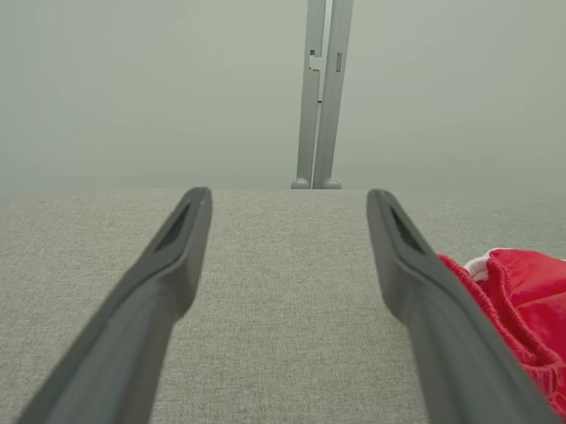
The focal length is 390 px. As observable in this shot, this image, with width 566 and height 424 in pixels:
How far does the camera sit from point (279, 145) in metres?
0.793

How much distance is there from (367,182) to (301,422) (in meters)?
0.660

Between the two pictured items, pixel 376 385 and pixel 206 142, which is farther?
pixel 206 142

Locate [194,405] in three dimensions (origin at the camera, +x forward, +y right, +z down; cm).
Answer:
(23.9, -5.3, 11.4)

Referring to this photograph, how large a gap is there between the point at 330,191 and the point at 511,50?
0.527 meters

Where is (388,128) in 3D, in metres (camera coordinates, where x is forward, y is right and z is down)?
(0.793, 0.216, -0.173)

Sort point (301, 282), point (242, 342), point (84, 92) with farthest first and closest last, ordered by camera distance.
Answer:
point (84, 92) > point (301, 282) > point (242, 342)

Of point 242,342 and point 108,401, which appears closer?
point 108,401

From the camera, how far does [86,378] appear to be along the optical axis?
0.207 ft

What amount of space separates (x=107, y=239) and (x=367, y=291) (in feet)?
0.807

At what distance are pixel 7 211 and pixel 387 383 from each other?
42.7 cm

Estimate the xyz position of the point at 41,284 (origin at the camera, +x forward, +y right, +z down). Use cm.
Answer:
(31.9, -19.9, 5.9)

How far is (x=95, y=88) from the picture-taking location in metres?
0.701

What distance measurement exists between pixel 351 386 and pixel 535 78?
0.787 m

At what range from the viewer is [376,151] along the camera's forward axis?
0.817 m

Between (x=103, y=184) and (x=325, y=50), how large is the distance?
51.8 cm

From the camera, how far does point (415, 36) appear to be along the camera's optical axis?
27.82 inches

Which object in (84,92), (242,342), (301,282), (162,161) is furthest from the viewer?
(162,161)

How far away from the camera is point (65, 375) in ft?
0.204

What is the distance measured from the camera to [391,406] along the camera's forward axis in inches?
9.65

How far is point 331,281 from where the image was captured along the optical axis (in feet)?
1.098

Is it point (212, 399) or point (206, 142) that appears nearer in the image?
point (212, 399)

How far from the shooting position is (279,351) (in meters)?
0.274
